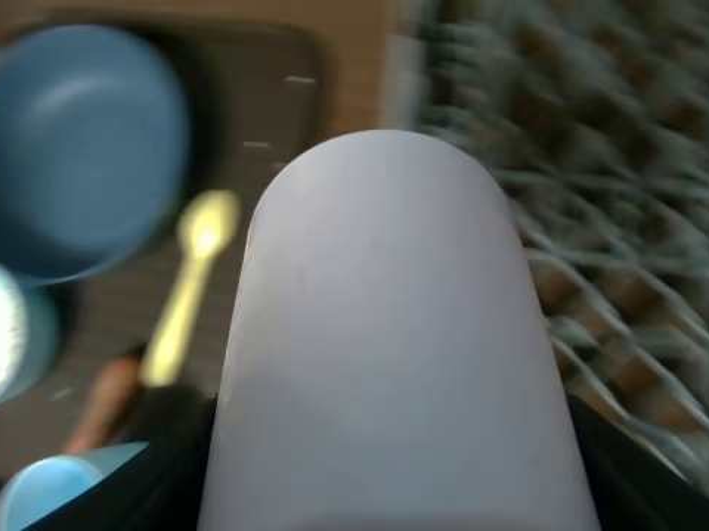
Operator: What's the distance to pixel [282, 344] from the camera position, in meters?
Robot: Depth: 0.077 m.
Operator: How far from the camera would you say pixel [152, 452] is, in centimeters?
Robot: I'd estimate 7.7 cm.
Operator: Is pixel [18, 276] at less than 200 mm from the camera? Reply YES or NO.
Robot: NO.
